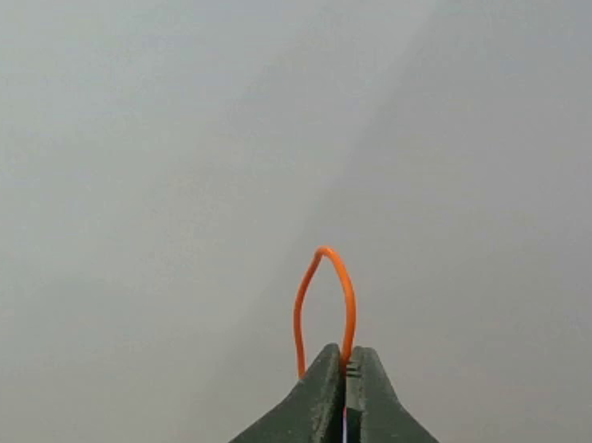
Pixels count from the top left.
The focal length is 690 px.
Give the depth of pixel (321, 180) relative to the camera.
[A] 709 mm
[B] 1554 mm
[A] 709 mm
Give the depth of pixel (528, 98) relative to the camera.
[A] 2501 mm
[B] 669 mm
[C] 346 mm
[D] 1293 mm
[B] 669 mm
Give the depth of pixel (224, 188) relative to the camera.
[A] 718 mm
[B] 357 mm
[A] 718 mm
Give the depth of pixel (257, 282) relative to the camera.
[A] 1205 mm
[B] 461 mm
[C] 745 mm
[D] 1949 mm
[C] 745 mm
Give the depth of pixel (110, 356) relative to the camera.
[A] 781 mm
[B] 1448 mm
[A] 781 mm
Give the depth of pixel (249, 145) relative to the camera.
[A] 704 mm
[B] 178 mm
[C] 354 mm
[A] 704 mm
